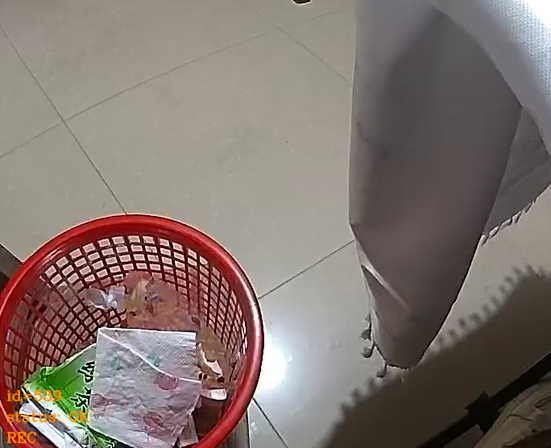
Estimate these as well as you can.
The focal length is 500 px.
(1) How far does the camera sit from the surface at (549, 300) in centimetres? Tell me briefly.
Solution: Approximately 72.1 cm.
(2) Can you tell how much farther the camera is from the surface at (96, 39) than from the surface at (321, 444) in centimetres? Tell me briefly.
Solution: By about 43.5 cm.
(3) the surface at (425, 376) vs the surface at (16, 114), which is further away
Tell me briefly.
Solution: The surface at (16, 114), by depth.
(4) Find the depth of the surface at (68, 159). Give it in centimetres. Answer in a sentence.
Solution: That's 88.9 cm.
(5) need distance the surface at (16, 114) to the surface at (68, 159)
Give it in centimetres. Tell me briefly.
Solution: approx 22.1 cm
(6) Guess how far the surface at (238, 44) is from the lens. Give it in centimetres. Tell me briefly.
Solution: Roughly 101.2 cm from the viewpoint.
